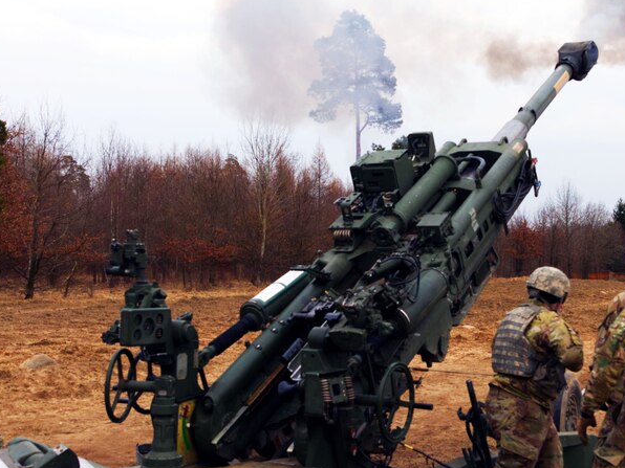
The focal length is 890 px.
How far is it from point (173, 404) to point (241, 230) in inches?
1308

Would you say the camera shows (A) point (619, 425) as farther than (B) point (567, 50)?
No

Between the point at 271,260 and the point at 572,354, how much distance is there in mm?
32999

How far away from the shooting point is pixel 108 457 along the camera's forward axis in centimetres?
842

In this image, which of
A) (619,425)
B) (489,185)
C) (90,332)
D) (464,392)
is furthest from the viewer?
(90,332)

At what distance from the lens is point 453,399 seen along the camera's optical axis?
11449 mm

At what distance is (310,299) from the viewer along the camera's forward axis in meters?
6.50

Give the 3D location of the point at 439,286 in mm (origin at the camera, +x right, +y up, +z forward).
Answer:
(937, -384, 6561)

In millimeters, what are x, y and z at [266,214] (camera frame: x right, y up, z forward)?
(-1935, 853, 37747)

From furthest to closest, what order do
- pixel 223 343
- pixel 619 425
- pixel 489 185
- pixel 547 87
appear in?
pixel 547 87 > pixel 489 185 > pixel 223 343 > pixel 619 425

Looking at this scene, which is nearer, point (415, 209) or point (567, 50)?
point (415, 209)

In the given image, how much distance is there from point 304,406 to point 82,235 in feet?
96.8

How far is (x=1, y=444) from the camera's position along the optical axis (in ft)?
24.3

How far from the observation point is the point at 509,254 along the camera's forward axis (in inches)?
1851

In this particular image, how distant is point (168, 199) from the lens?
1596 inches

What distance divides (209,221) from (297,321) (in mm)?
33873

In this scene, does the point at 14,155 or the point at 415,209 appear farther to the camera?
the point at 14,155

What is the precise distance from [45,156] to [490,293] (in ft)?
54.6

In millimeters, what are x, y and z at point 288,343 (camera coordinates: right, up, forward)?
(-164, -764, 6221)

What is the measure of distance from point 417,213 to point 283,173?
32.6m

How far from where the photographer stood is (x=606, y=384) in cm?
519

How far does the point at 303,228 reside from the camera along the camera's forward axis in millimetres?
39618

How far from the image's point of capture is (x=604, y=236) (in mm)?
48733
